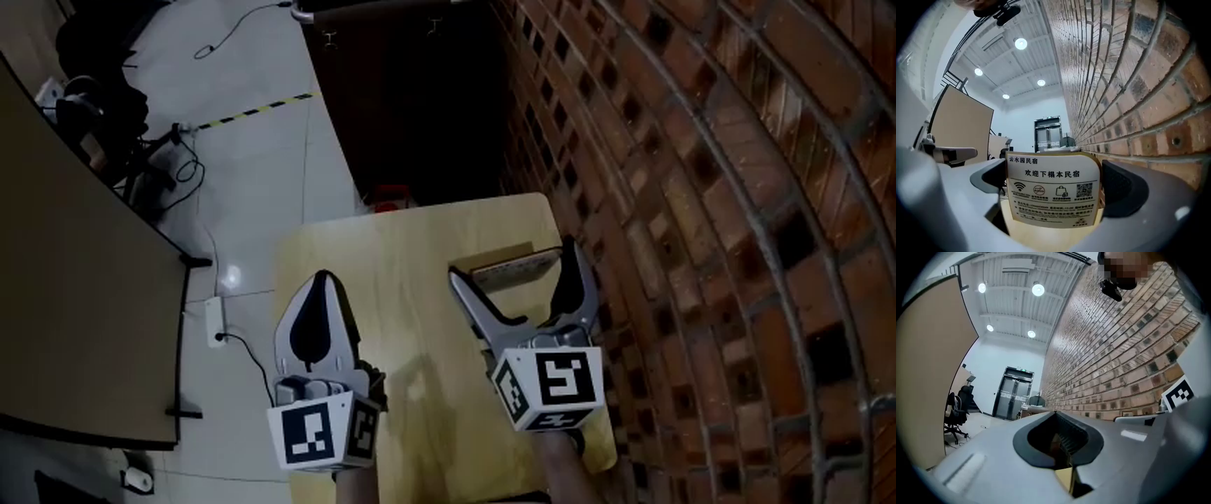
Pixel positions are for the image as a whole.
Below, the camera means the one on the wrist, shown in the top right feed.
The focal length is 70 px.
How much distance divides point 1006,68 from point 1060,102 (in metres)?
4.215

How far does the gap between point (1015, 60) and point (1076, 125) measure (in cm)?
494.4

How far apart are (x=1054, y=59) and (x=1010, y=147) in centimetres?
540.3

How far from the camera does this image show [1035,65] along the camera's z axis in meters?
3.833

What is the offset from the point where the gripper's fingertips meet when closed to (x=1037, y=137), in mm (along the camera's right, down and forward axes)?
(-1032, 854, 4771)

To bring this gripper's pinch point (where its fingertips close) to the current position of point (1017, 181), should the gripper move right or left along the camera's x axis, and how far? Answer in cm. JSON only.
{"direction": "left", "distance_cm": 3.7}

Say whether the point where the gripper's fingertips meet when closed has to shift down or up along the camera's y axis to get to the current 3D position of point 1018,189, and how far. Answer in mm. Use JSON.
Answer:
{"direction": "down", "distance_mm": 30}

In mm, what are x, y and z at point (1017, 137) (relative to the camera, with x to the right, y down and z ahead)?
(-2553, 966, 4972)

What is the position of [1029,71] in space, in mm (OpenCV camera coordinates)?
(-1580, -3523, 4188)

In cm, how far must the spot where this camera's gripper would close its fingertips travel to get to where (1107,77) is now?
32.4

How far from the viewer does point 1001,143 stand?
321.2cm

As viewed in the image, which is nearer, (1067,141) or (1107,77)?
(1107,77)

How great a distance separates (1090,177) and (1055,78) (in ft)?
19.687

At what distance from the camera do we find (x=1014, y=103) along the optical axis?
5803 millimetres

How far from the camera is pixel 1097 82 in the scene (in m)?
0.290

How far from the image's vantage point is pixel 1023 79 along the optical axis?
4.668 meters

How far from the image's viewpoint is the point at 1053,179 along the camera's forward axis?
0.072 m

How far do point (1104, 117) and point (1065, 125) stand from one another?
14.273 feet

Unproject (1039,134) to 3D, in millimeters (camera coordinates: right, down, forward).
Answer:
(-942, 676, 4912)

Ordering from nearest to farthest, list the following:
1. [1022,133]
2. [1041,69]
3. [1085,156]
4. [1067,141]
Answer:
[1085,156], [1067,141], [1041,69], [1022,133]

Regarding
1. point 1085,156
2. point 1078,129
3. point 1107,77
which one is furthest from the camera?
point 1078,129

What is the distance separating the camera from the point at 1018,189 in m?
0.071

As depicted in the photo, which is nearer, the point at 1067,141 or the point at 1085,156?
the point at 1085,156

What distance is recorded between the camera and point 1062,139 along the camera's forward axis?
222.6 centimetres

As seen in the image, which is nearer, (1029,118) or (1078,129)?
(1078,129)

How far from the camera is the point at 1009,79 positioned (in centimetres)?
431.6

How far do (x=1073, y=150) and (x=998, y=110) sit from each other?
6435 millimetres
